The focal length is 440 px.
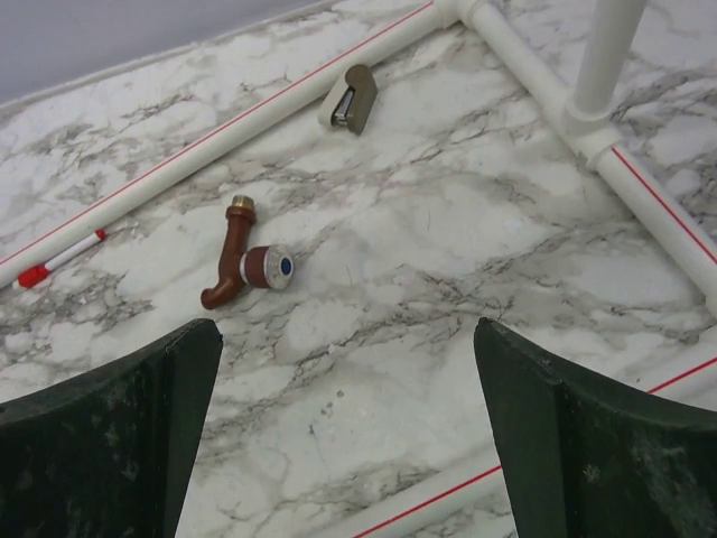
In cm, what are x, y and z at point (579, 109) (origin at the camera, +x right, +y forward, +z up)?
(16.8, 33.5, 12.5)

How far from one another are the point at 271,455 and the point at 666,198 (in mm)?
355

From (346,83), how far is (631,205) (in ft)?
0.89

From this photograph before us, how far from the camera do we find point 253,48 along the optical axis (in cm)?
50.8

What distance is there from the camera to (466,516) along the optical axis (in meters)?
0.30

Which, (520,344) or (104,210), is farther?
(104,210)

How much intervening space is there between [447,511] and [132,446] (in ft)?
0.88

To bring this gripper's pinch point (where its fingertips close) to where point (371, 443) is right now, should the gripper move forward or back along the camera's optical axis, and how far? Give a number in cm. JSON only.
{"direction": "forward", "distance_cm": 18.1}

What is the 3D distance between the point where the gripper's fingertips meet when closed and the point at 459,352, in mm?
207

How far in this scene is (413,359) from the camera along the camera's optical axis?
342 millimetres

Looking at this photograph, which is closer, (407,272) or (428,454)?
(428,454)

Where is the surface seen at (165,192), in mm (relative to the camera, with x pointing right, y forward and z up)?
(-212, 470, 86)

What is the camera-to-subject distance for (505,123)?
38.8cm

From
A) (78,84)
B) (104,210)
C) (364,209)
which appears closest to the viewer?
(364,209)

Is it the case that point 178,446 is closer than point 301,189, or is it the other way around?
point 178,446

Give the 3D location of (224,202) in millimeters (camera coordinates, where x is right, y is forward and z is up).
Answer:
(-139, 443, 71)

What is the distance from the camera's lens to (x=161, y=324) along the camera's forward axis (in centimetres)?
41.4

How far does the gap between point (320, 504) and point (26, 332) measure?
365mm

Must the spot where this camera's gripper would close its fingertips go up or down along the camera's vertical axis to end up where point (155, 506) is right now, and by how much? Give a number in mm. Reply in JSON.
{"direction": "down", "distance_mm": 37}

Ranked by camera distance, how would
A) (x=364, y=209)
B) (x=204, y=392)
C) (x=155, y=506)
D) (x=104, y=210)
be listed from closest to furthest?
(x=155, y=506) → (x=204, y=392) → (x=364, y=209) → (x=104, y=210)

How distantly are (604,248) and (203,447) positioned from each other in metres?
0.36

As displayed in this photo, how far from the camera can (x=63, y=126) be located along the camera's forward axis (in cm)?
55.5

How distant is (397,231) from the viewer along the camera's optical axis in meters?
0.38

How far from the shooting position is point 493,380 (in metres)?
0.13

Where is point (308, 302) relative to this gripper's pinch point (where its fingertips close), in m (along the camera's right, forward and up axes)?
(-0.040, 0.233, -0.006)

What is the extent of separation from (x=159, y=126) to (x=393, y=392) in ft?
1.33

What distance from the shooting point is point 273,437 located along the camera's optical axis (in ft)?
1.15
